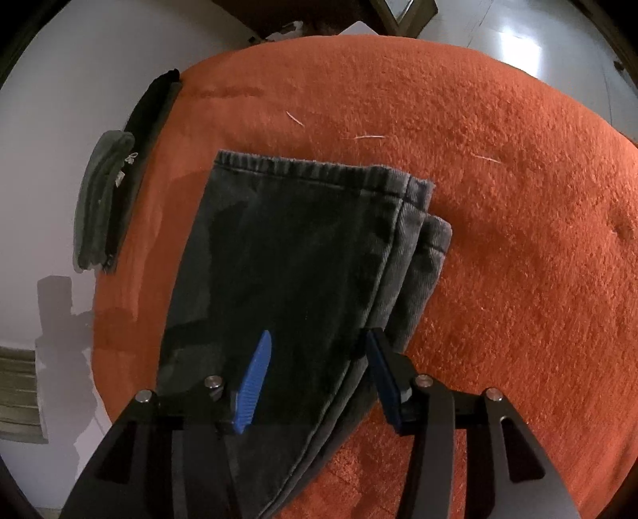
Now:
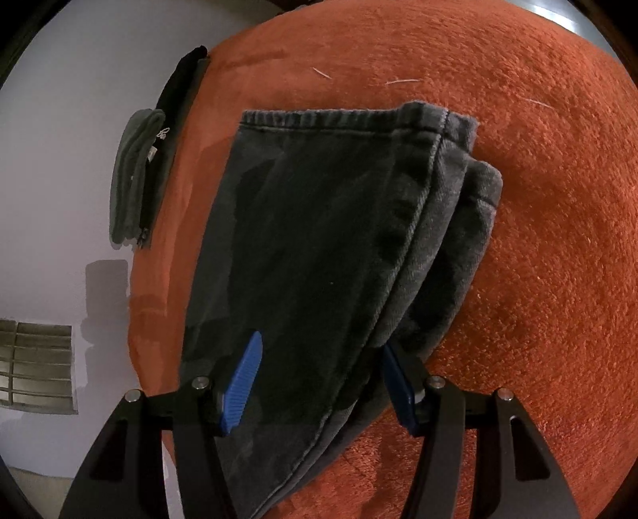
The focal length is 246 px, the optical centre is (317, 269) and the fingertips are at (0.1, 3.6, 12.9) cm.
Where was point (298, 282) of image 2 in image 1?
[278, 318]
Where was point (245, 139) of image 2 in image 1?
[220, 178]
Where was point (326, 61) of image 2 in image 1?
[301, 106]
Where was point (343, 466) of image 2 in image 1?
[328, 477]
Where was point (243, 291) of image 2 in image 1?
[219, 322]
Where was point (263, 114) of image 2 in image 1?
[238, 156]
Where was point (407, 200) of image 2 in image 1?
[374, 254]
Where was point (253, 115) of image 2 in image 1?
[228, 156]
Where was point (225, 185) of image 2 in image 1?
[199, 221]
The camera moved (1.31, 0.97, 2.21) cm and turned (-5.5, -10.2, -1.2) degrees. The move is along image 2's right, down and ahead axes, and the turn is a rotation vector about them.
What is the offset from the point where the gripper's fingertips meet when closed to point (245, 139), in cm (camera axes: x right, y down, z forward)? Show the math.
Same point in image 1: (220, 178)
Lens distortion: significant, but it mostly cancels in the depth
Without the rotation = (220, 178) rotated by (5.5, 10.2, 1.2) degrees = (267, 154)
Shift in x = 267 − 245 = 22 px
Pixels from centre = 267 − 317 = -50 px
Depth = (focal length × move right − pixels from centre × move ahead) / shift = (246 × 1.31 − (-50) × 2.21) / 22 = (322.26 − (-110.5)) / 22 = 432.76 / 22 = 19.7 cm
Right of the camera ≈ -6.7 cm
Down from the camera ≈ -12.0 cm
From the fingertips = (right, down, depth) − fingertips = (-6.7, -12.0, 19.7) − (0.1, 3.6, 12.9) = (-6.8, -15.6, 6.8) cm
Between the fingers? no
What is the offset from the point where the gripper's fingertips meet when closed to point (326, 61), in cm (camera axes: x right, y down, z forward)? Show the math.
Same point in image 1: (301, 106)
Lens distortion: too large to triangulate
Estimated depth ≈ 15.9 cm
Right of the camera ≈ 0.8 cm
Down from the camera ≈ -18.4 cm
From the fingertips = (right, down, depth) − fingertips = (0.8, -18.4, 15.9) − (0.1, 3.6, 12.9) = (0.7, -22.0, 3.0) cm
Between the fingers? no
